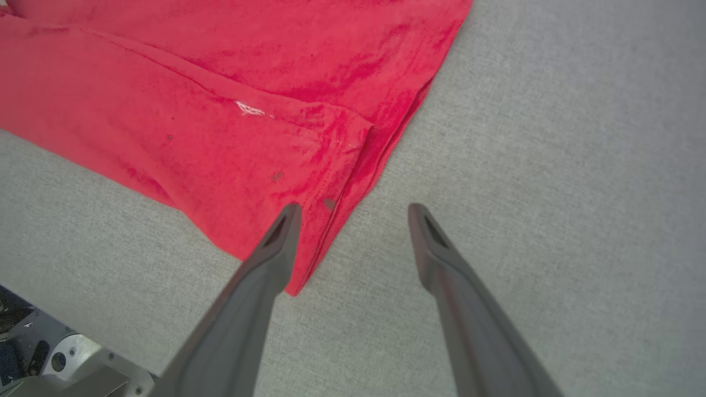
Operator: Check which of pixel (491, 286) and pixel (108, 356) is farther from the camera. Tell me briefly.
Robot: Of the two, pixel (491, 286) and pixel (108, 356), the farther is pixel (108, 356).
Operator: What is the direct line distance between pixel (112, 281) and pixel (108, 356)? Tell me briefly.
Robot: The distance from pixel (112, 281) to pixel (108, 356) is 32.1 cm.
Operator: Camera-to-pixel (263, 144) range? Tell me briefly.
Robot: Pixel (263, 144) sits 17.2 cm from the camera.
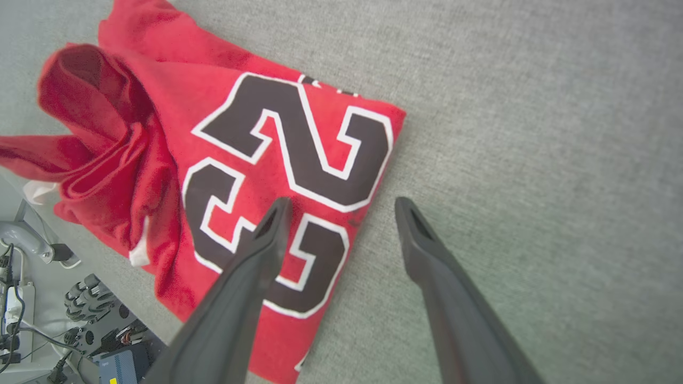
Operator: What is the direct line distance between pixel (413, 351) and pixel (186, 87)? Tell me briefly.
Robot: The distance from pixel (413, 351) to pixel (186, 87) is 16.5 cm.
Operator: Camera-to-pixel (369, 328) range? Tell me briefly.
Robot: Pixel (369, 328) sits 12.6 cm from the camera.
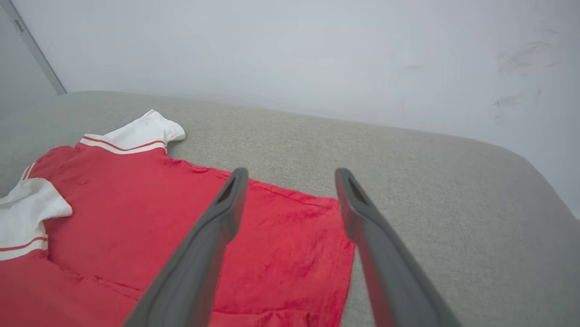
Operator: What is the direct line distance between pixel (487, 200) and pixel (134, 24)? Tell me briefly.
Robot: The distance from pixel (487, 200) to pixel (134, 24) is 88.0 cm.
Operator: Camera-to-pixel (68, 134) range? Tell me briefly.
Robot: Pixel (68, 134) sits 38.8 cm from the camera.
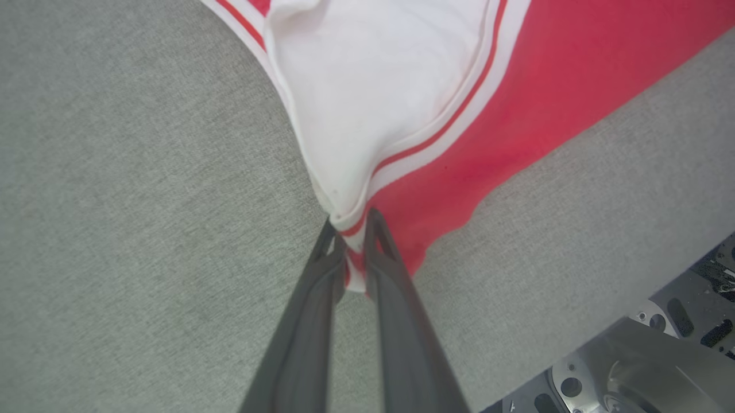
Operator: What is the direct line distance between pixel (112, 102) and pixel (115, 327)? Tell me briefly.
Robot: The distance from pixel (112, 102) to pixel (115, 327) is 11.9 cm.
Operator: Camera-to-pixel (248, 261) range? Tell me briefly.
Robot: Pixel (248, 261) sits 14.1 cm from the camera.
